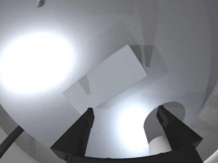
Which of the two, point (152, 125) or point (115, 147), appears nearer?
point (152, 125)

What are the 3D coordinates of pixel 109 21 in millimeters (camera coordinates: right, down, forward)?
(-2, -97, 136)

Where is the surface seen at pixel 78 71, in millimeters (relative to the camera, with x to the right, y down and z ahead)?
(-54, -17, 168)

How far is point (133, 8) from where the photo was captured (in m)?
0.123

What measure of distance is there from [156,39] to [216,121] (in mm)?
2029

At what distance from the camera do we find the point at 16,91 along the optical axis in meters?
0.213

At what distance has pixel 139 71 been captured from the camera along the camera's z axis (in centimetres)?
12.3

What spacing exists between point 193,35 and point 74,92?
0.239 metres

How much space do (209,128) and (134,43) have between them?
203.2cm

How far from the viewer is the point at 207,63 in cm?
12.8

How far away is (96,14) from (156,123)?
249 millimetres

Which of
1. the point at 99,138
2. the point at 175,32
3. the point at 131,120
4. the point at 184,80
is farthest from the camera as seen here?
the point at 99,138

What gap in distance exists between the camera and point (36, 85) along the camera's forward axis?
0.627 feet

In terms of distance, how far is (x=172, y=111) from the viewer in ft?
0.562

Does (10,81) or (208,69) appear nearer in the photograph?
(208,69)

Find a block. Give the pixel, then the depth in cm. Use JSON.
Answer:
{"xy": [106, 80], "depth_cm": 13.3}

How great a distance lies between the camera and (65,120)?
0.210 m

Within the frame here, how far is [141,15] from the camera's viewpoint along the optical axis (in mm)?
126
